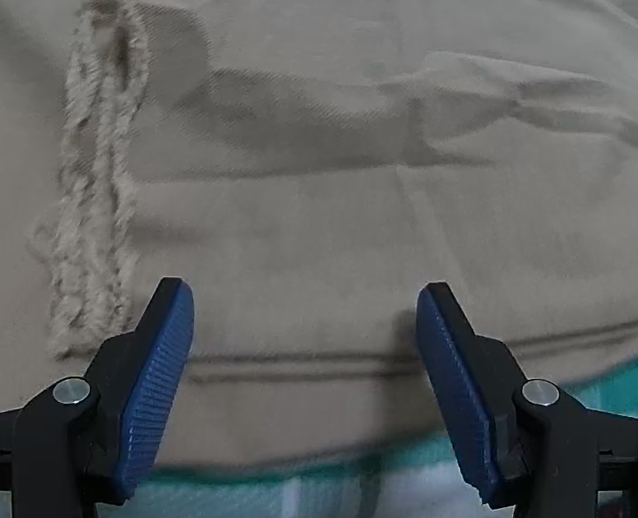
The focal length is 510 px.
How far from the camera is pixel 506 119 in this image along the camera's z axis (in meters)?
0.153

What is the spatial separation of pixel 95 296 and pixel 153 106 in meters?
0.058

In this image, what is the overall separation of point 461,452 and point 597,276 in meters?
0.086

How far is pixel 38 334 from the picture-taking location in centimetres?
11.7

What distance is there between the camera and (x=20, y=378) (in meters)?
0.112

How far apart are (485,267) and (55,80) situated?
144mm

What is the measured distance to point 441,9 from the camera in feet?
0.534

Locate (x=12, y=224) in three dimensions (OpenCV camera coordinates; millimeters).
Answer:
(-86, -6, 125)

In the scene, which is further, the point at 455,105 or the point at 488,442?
the point at 455,105

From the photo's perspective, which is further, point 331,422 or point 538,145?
point 538,145

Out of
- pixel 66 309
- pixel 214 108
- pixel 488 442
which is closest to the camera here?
pixel 488 442

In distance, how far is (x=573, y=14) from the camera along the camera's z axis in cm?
18.4

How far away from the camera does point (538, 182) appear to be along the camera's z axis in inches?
5.86

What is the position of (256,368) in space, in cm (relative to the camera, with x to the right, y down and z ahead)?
(-1.5, 2.7, 12.3)

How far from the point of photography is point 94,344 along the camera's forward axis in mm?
117

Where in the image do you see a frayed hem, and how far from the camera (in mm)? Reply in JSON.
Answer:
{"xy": [96, 146], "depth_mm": 134}

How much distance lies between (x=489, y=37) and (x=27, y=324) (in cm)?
17.6

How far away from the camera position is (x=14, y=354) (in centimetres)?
11.4
